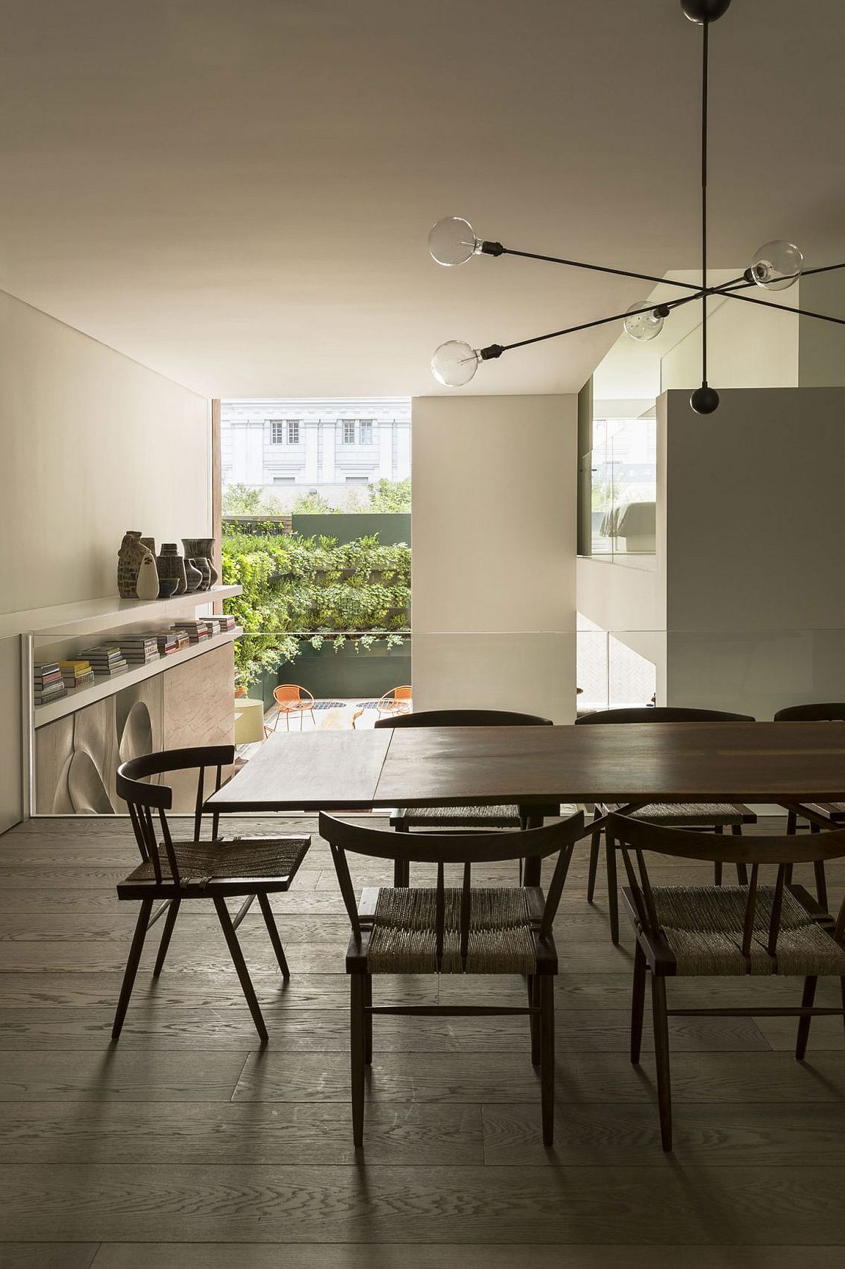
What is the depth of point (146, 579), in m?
6.164
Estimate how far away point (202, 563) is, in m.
7.332
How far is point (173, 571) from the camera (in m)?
6.523
